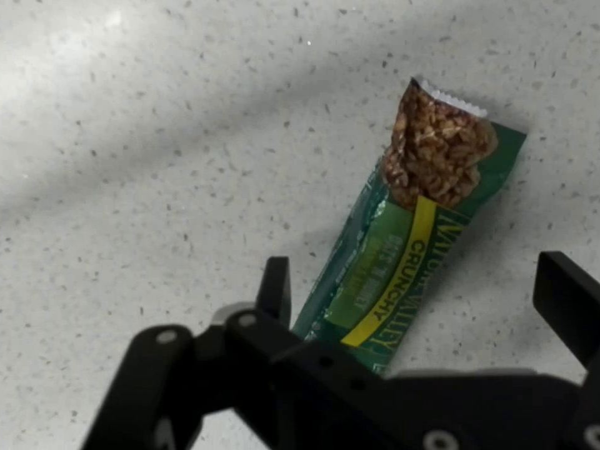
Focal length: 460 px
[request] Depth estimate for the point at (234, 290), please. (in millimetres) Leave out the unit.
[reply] 199
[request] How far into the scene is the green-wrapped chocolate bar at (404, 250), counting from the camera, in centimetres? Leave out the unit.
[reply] 16.6
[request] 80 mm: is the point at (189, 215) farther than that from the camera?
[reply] Yes.
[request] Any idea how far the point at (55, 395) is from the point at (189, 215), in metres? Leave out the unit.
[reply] 0.109
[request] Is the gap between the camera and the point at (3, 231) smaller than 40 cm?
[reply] Yes.
